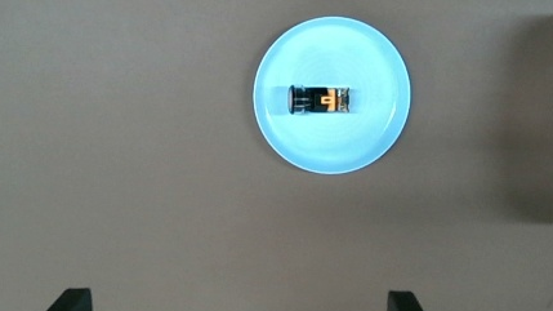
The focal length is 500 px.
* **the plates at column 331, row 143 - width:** 7 inches
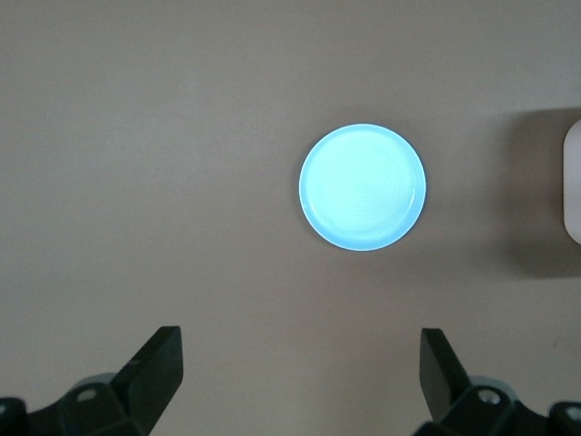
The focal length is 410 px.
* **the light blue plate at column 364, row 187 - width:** 7 inches
